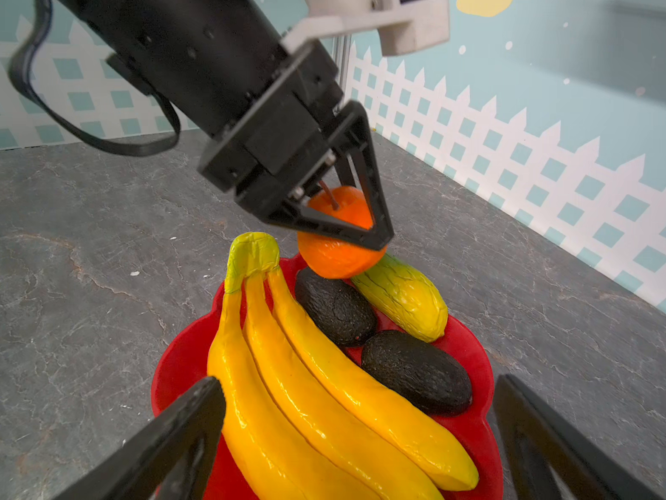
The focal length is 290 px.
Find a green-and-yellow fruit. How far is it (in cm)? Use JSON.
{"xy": [403, 294], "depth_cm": 25.6}
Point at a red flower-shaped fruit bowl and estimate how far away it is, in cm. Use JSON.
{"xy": [173, 369], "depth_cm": 20.9}
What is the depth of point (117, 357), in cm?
25.0
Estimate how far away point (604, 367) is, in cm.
32.5
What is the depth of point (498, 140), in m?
0.560
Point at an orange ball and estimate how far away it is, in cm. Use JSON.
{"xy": [337, 254], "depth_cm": 19.0}
